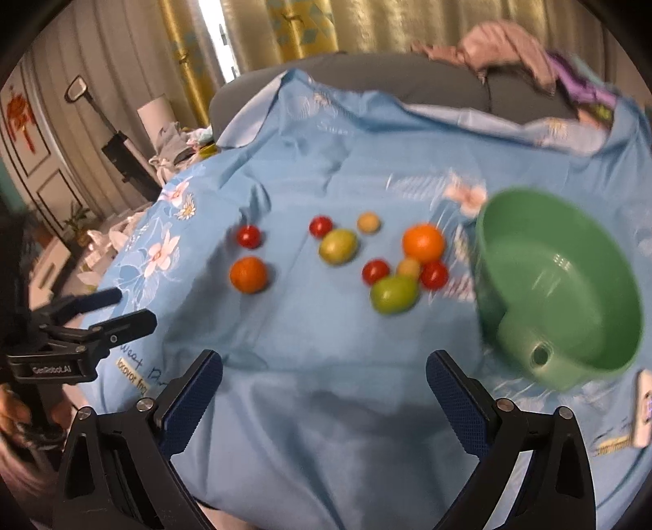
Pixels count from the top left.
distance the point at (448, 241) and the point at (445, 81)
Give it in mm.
About 464 millimeters.
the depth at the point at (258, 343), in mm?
About 230 millimeters.
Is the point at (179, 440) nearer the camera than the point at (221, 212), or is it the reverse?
The point at (179, 440).
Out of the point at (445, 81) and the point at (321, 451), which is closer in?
The point at (321, 451).
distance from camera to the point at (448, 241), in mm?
About 243 millimeters.
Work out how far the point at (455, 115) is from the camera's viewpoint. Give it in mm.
About 412 millimeters.
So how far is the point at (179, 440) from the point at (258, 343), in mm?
About 170 millimeters.
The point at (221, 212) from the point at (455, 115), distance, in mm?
About 520 millimeters.
